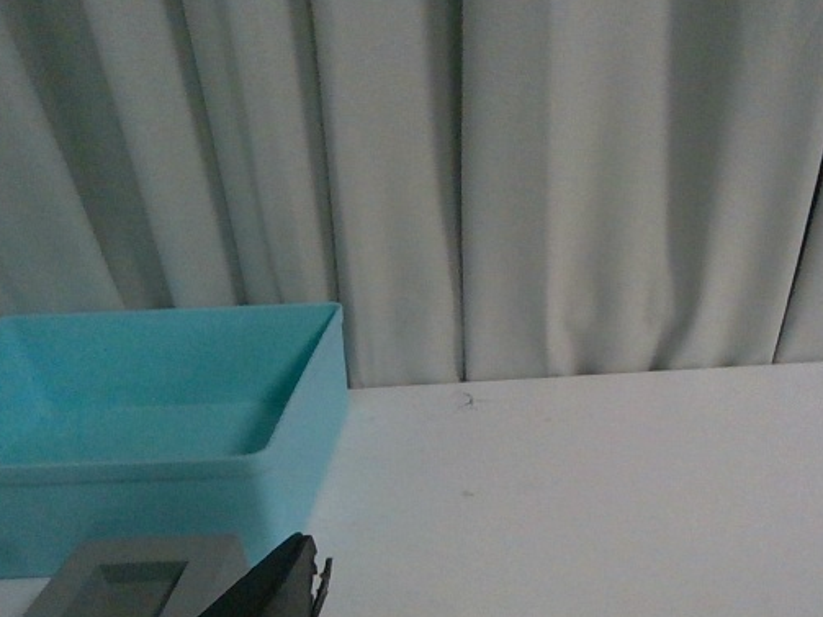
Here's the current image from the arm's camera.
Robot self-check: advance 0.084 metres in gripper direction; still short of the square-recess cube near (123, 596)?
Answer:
Yes
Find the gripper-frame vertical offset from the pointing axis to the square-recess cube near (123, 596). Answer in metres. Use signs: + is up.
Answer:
-0.202
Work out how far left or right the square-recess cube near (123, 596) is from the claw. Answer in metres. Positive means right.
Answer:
-0.213
